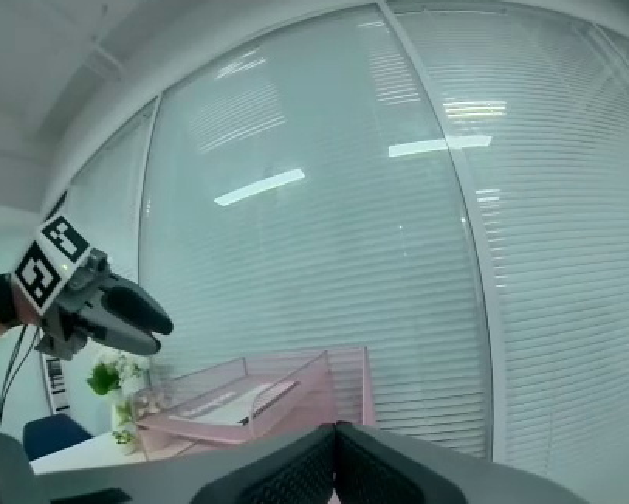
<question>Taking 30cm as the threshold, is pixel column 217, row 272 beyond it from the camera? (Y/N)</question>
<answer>Y</answer>
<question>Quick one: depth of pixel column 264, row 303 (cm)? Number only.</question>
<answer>60.2</answer>
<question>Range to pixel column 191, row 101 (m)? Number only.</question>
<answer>0.972</answer>
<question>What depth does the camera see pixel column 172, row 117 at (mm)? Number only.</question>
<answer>995</answer>
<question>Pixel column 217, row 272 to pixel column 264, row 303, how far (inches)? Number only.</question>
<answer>7.4</answer>
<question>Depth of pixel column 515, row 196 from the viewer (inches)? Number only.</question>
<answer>17.9</answer>
